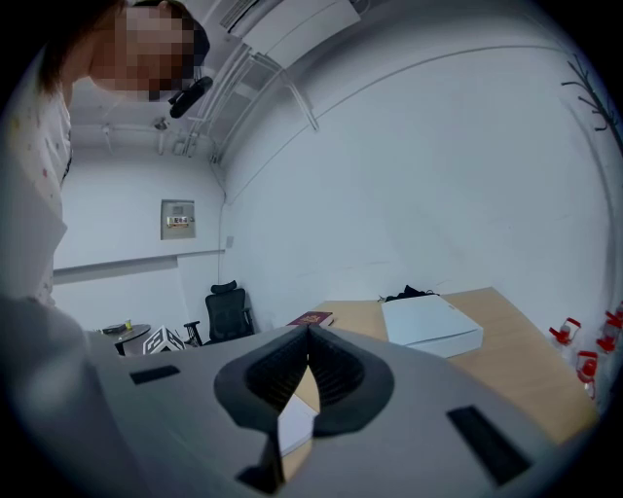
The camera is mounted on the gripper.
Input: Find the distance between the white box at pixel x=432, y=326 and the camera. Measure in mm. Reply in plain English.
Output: The range from the camera to the white box at pixel x=432, y=326 is 298 mm.
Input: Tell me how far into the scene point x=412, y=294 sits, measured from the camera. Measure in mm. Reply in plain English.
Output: The depth of point x=412, y=294 is 641 mm.
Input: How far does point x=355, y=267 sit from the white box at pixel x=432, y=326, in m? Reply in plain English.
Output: The estimated distance from point x=355, y=267 to the white box at pixel x=432, y=326 is 0.57 m.
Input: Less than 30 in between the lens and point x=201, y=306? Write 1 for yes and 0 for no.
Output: 0
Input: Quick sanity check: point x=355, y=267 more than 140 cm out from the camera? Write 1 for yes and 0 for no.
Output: 0
